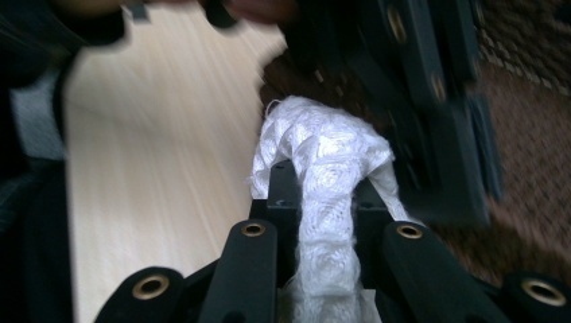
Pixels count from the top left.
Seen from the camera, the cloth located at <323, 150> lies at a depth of 8 cm.
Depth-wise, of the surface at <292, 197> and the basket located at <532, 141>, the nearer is the surface at <292, 197>.
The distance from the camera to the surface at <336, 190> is 8 cm.
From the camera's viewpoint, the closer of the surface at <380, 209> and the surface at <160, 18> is the surface at <380, 209>.
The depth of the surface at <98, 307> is 17 cm.
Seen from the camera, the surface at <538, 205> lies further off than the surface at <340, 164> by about 17 cm.
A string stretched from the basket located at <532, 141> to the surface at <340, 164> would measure 32 cm.
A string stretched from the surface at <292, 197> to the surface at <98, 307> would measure 16 cm.
